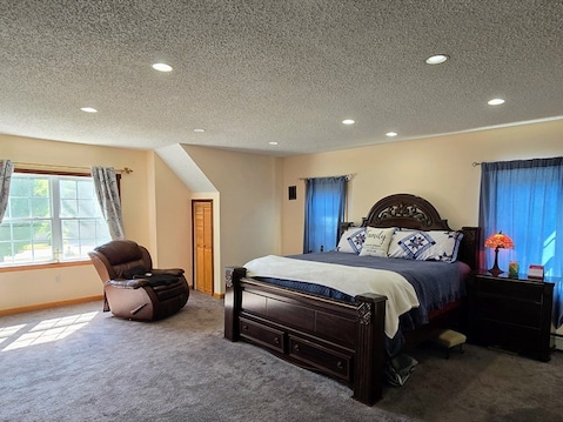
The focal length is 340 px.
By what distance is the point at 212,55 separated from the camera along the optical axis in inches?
76.2

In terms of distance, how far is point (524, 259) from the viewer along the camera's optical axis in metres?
3.92

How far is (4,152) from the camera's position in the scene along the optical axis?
4.13 metres

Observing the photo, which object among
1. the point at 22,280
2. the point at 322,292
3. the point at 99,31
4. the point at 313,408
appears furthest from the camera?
the point at 22,280

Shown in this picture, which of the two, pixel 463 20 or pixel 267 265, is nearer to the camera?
pixel 463 20

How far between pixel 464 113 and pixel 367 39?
2006 millimetres

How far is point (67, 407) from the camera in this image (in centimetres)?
235

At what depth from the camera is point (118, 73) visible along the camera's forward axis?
84.8 inches

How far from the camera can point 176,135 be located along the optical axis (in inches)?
165

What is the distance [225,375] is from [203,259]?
114 inches

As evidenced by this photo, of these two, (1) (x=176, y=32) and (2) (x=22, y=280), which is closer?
(1) (x=176, y=32)

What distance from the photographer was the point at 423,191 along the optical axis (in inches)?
186

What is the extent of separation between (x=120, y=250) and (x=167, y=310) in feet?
3.52

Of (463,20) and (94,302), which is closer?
(463,20)

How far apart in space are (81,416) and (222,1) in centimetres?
270

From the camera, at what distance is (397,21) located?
166 centimetres

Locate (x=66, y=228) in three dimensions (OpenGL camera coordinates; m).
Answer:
(-3.19, -0.26, -4.79)

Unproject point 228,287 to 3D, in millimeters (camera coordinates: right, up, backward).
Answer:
(-597, -846, -3748)

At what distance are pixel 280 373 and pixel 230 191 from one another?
3.13 metres

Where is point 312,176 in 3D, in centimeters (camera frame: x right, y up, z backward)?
(50, 58, -593)

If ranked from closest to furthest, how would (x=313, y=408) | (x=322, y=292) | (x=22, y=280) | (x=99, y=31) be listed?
1. (x=99, y=31)
2. (x=313, y=408)
3. (x=322, y=292)
4. (x=22, y=280)

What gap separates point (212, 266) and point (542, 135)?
450 centimetres

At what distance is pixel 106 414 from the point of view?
230 cm
